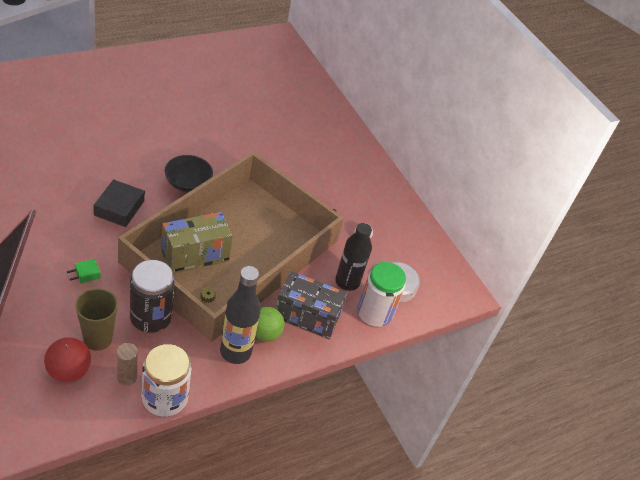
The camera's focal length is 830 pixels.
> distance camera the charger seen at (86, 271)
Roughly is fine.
approx. 1.6 metres
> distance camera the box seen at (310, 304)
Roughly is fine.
approx. 1.6 metres
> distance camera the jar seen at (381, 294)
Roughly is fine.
approx. 1.6 metres
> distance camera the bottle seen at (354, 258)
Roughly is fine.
approx. 1.6 metres
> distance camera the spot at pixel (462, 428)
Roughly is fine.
approx. 2.4 metres
